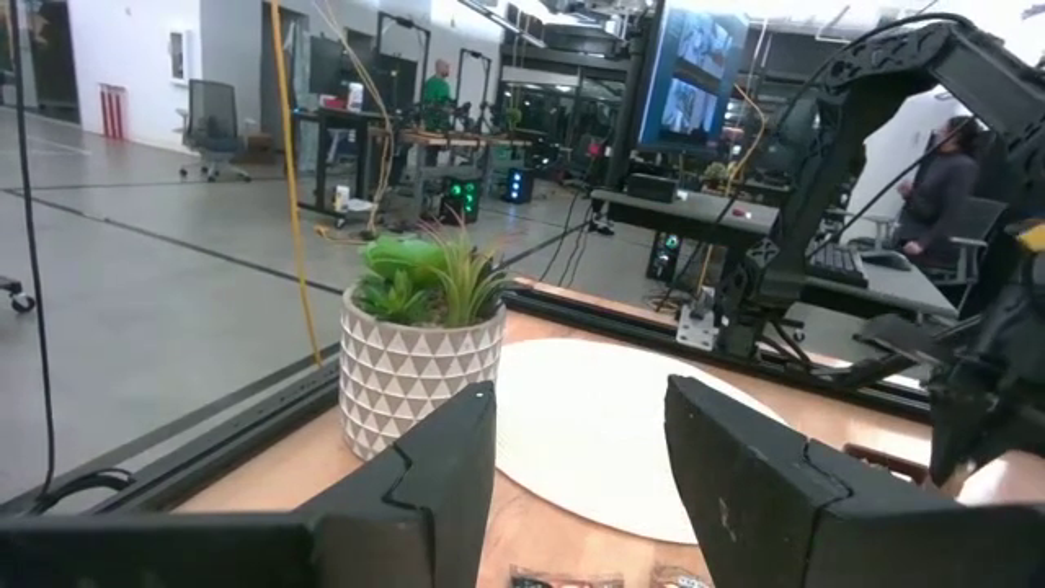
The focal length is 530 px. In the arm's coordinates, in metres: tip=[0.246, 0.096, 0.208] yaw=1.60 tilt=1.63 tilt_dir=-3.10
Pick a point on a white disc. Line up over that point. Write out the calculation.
White disc: pixel (582, 448)
Going straight down, the gripper lands: below the picture
Offset right in the picture ≈ 0.072 m
Offset up in the picture ≈ 0.332 m
Picture right, in the arm's axes = (cos(yaw), sin(yaw)) = (cos(1.60), sin(1.60)) = (-0.029, 1.000)
Picture up, in the arm's axes = (-sin(yaw), cos(yaw)) = (-1.000, -0.029)
Move = offset right * picture right + offset up * picture up = 0.072 * (-0.029, 1.000) + 0.332 * (-1.000, -0.029) = (-0.334, 0.062) m
New position = tip + move = (0.246, 0.096) + (-0.334, 0.062) = (-0.088, 0.158) m
Distance to move = sqrt((-0.334)^2 + 0.062^2) = 0.340 m
Lined up before moving (within 0.02 m)? 0.340 >= 0.02, so no
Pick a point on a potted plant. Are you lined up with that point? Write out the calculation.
Potted plant: pixel (422, 316)
Going straight down, the gripper lands: below the picture
Offset right in the picture ≈ -0.080 m
Offset up in the picture ≈ 0.286 m
Picture right, in the arm's axes = (cos(yaw), sin(yaw)) = (cos(1.60), sin(1.60)) = (-0.029, 1.000)
Picture up, in the arm's axes = (-sin(yaw), cos(yaw)) = (-1.000, -0.029)
Move = offset right * picture right + offset up * picture up = -0.080 * (-0.029, 1.000) + 0.286 * (-1.000, -0.029) = (-0.284, -0.088) m
New position = tip + move = (0.246, 0.096) + (-0.284, -0.088) = (-0.038, 0.008) m
Distance to move = sqrt((-0.284)^2 + (-0.088)^2) = 0.297 m
Lined up (within 0.02 m)? 0.297 >= 0.02, so no
